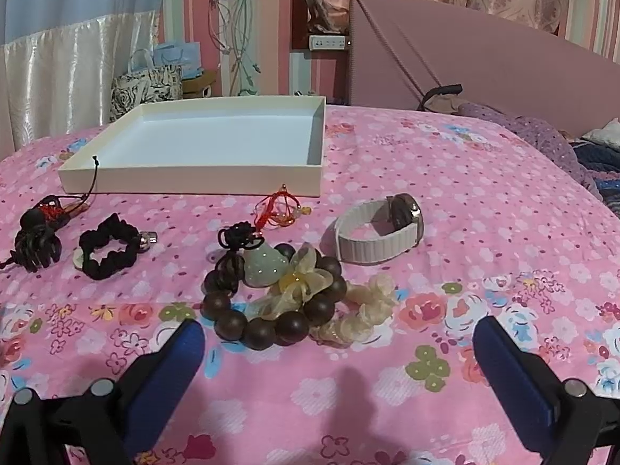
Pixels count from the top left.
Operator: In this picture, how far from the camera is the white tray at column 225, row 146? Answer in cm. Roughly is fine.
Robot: The camera is 41cm from the white tray at column 225, row 146.
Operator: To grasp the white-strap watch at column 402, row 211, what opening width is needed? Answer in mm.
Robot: Something like 71mm.
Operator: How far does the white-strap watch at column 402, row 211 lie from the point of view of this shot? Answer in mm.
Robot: Maybe 264mm.
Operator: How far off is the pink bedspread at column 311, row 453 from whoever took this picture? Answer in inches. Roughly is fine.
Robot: The pink bedspread at column 311, row 453 sits about 5in away.
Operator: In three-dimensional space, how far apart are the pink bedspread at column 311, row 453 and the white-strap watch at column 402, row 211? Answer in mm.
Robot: Roughly 192mm.
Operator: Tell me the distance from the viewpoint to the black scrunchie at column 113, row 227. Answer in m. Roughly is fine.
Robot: The black scrunchie at column 113, row 227 sits about 0.24m away.
